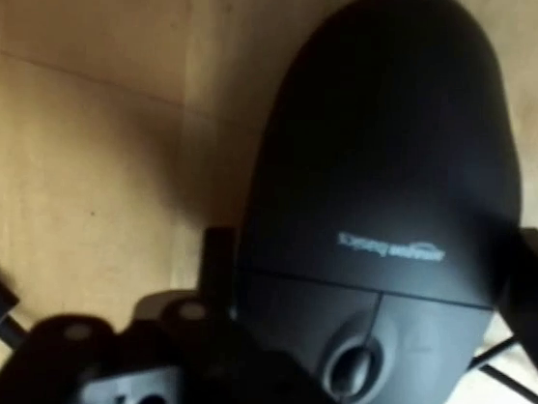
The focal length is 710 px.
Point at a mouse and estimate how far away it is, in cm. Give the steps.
Position in the image: (380, 224)
Edge pixels: (253, 171), (517, 231)
Size in the image = sqrt((517 - 253)^2 + (231 - 171)^2) = 271 px
Real size: about 5.7 cm
Depth = focal length * real size / size in the image = 710 * 5.7 / 271 = 14.9 cm
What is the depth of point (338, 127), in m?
0.143
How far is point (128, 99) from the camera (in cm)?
16.9
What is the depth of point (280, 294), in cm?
14.8
